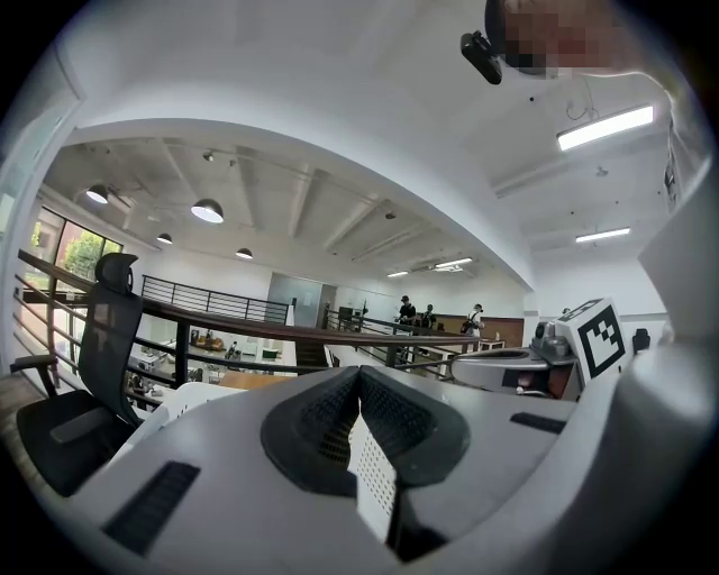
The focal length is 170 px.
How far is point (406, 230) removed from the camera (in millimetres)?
4392

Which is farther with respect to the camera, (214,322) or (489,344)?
(489,344)

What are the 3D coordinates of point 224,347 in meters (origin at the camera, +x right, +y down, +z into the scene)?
(-4.644, 2.163, 4.828)

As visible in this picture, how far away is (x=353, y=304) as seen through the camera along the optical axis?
643.7cm

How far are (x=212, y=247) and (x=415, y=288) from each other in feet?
24.84

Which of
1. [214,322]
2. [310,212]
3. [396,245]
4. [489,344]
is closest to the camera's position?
[214,322]

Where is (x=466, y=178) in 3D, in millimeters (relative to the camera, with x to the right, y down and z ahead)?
(1568, -1551, 1952)

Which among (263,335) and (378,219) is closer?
(263,335)

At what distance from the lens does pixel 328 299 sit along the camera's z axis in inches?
261.52

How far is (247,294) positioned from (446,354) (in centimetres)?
635.3

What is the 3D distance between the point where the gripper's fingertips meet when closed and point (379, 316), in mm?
6661

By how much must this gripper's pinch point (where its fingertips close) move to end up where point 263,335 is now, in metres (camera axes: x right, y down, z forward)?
(-0.487, 0.199, 0.672)

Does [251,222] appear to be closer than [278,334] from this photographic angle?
No

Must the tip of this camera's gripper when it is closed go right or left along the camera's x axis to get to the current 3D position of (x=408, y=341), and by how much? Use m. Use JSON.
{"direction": "right", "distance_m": 0.368}

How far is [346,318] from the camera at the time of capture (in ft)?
18.39

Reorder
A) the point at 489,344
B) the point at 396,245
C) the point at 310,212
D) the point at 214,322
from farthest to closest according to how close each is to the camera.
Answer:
the point at 396,245 > the point at 310,212 > the point at 489,344 > the point at 214,322

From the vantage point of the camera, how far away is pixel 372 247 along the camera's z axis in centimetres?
569.6

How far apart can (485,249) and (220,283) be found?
24.477 feet

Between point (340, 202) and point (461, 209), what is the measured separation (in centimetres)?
304.9

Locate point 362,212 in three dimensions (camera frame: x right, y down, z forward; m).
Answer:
(0.115, -1.795, 3.979)

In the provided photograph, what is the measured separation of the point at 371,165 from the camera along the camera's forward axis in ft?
3.72

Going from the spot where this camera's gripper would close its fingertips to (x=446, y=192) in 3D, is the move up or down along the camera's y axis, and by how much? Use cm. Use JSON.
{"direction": "up", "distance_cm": 106.9}

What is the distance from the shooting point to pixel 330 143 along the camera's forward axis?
1.00 metres

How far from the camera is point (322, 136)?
3.218 ft

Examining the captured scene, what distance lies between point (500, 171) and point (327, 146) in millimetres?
2943

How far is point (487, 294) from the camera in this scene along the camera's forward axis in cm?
448.7

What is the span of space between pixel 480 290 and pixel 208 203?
22.176ft
